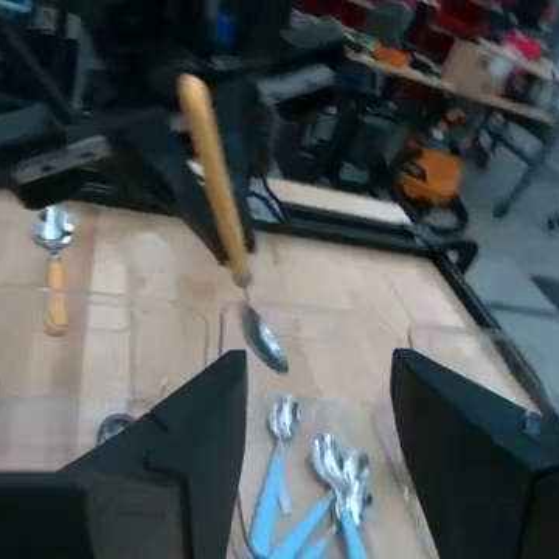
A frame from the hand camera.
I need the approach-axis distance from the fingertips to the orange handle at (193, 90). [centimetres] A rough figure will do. approximately 8 cm
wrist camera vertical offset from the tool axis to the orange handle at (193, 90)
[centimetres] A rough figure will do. 6 cm up
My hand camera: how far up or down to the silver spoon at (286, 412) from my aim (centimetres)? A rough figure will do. 22 cm down
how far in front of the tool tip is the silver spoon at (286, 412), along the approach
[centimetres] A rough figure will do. approximately 30 cm
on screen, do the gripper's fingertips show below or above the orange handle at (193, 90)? below
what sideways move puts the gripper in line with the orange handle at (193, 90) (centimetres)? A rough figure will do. 4 cm to the left
